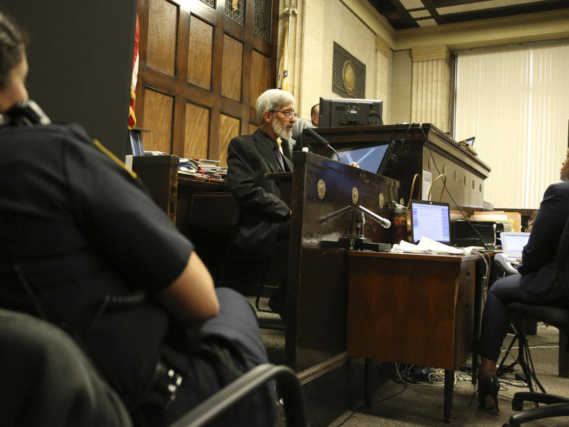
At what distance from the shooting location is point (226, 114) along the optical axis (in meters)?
5.41

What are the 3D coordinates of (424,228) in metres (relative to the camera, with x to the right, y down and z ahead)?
(0.74, 0.08, 2.95)

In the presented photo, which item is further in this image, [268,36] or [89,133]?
[268,36]

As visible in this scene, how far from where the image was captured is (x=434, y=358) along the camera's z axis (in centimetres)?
216

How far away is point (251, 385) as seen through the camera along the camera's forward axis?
817 mm

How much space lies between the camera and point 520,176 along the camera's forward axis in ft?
26.9

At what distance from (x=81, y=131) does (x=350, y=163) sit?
2.48 meters

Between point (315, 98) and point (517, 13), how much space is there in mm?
3810

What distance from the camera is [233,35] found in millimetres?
5423

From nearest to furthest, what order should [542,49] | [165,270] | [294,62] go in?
[165,270], [294,62], [542,49]

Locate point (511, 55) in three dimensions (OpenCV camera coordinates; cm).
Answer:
(338, -234, 828)

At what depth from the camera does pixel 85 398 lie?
2.03ft

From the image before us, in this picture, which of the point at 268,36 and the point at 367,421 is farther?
the point at 268,36

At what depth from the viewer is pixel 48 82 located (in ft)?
4.36

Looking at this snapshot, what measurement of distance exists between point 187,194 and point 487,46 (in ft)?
22.2

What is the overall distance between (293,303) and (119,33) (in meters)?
1.04

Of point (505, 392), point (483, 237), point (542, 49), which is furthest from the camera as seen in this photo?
point (542, 49)

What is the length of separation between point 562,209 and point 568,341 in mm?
510

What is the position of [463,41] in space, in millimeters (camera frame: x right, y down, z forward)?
(2675, -2580, 8335)

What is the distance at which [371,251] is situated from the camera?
2305 millimetres

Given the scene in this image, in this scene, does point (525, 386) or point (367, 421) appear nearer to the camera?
point (367, 421)

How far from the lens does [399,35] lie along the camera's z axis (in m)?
8.76

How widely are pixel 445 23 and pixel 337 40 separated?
229 cm
